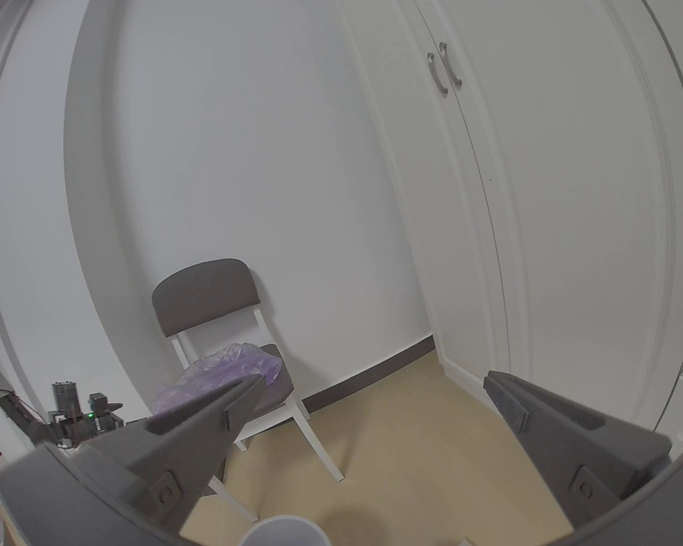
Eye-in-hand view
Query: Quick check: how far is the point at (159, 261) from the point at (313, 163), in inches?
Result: 29 in
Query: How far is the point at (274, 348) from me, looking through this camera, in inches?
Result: 33 in
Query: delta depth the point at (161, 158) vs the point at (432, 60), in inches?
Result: 15 in
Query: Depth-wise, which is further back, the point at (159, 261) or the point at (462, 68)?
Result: The point at (159, 261)
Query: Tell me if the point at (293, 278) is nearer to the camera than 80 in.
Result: Yep
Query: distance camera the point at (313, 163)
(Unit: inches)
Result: 36 in
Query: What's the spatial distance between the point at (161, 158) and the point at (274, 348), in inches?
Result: 34 in
